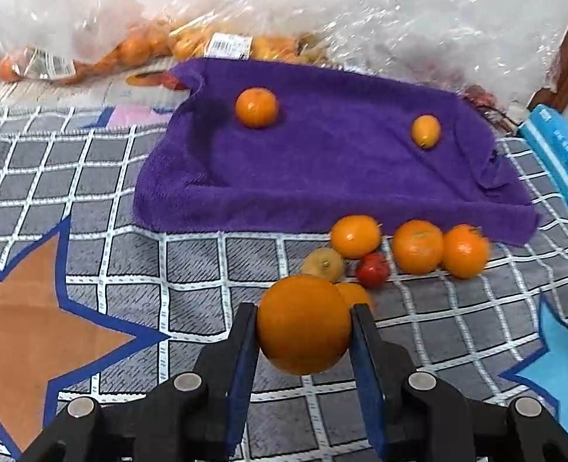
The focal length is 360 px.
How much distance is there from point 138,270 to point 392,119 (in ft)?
1.045

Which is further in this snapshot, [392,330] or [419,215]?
[419,215]

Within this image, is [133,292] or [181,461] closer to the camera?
[181,461]

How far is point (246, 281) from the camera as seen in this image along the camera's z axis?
0.238 m

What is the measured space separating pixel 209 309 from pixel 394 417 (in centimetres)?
16.7

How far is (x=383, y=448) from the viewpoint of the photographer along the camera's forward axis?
0.064 metres

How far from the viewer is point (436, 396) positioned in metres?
0.068

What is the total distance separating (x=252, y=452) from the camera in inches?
6.43

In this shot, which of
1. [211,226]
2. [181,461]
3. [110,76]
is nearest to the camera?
[181,461]

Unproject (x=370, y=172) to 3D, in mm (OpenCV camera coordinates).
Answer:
(80, -55, 325)

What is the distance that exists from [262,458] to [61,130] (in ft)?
1.083

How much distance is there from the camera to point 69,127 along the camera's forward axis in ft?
0.988

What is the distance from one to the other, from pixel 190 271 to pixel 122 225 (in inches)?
2.39

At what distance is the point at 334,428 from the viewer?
7.03 inches

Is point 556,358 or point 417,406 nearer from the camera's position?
point 417,406

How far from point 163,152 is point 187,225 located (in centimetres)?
5.3

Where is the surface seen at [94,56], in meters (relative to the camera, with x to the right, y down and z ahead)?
(-0.189, -0.169, 0.288)

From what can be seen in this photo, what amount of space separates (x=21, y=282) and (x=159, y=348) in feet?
0.368

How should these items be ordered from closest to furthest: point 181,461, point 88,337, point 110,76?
point 181,461 < point 88,337 < point 110,76

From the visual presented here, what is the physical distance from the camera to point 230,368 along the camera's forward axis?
0.271 ft

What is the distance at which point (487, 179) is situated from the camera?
33.6 cm

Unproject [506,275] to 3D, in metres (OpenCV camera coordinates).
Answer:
(0.199, 0.041, 0.278)

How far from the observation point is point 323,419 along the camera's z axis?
0.598 ft
